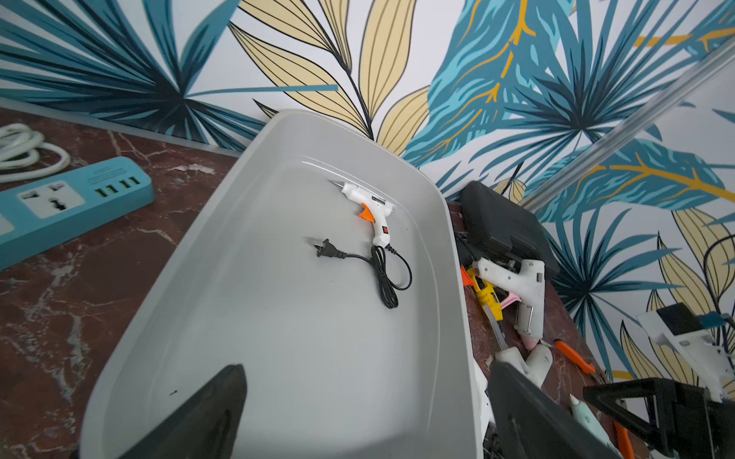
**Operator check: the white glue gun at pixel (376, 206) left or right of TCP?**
Right

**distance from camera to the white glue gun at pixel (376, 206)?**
About 47.7cm

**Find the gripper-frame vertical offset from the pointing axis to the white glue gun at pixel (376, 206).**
Down: 9.3cm

